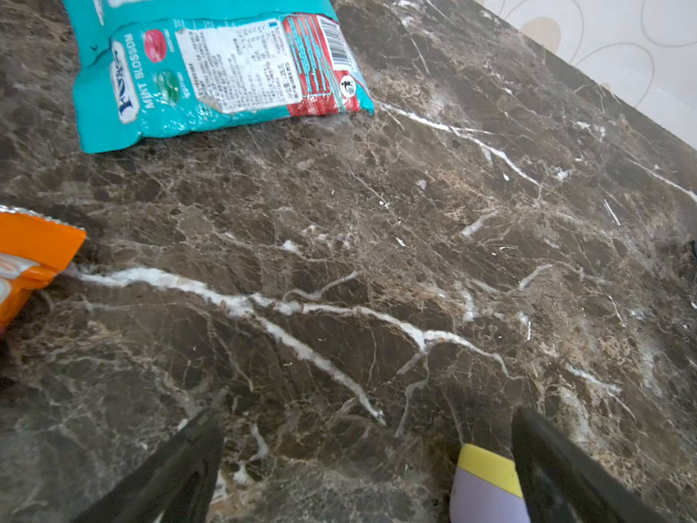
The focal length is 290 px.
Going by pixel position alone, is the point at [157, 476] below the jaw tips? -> Yes.
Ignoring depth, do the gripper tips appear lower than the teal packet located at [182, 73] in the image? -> Yes.
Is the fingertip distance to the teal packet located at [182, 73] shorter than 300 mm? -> Yes.
